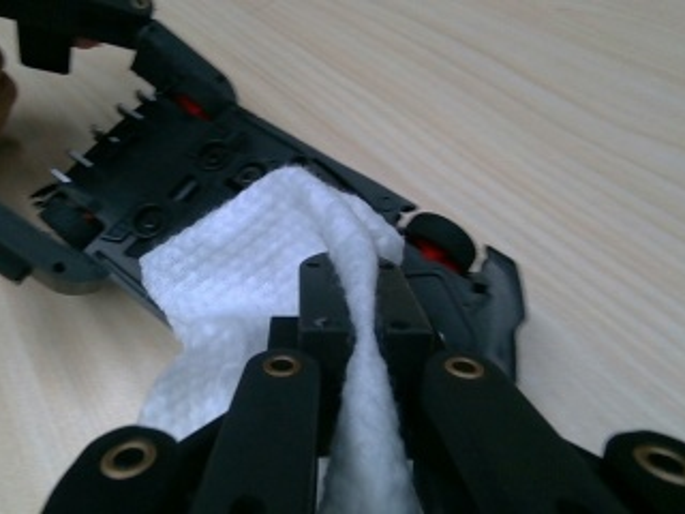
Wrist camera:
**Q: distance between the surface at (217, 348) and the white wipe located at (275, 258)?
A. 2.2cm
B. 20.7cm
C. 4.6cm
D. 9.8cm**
A

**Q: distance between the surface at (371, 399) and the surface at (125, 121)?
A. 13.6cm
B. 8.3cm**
A

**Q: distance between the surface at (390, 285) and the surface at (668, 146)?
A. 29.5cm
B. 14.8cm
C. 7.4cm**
B

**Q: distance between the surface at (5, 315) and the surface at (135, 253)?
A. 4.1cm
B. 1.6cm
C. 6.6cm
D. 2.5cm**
C

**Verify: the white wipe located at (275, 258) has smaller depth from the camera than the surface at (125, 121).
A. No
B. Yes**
B

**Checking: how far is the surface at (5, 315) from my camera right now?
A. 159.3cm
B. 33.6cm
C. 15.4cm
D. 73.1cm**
C

